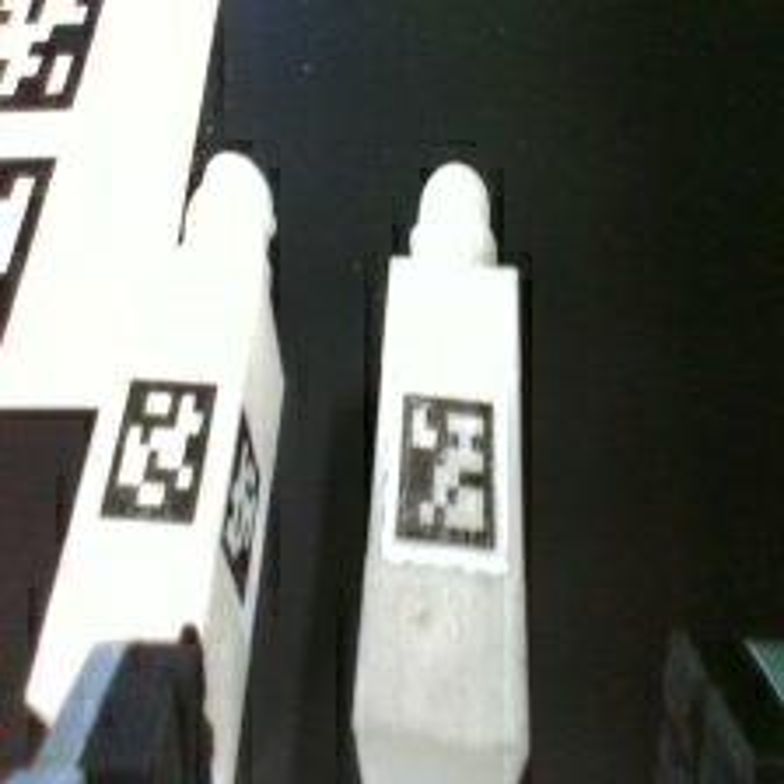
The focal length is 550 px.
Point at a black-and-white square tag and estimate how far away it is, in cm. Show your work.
Location: (166, 432)
Endpoints: (117, 443), (203, 459)
Apparent span = √((203 - 117)² + (459 - 443)²) = 87 px
Real span ≈ 1.8 cm
Depth = focal length · real span / apparent span = 550 · 1.8 / 87 = 11.4 cm
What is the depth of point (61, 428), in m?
0.15
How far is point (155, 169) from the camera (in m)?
0.18
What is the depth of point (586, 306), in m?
0.16
